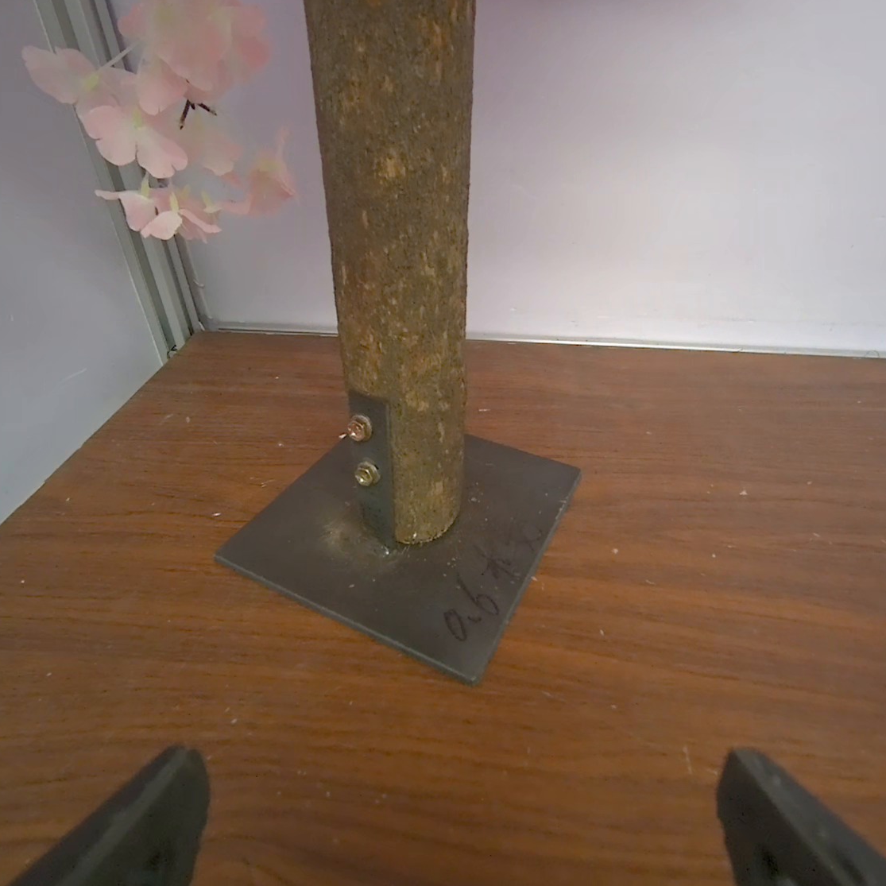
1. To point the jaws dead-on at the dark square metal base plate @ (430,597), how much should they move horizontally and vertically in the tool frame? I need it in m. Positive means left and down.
+0.012, +0.072
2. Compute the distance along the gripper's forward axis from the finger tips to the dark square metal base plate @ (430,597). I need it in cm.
11.6
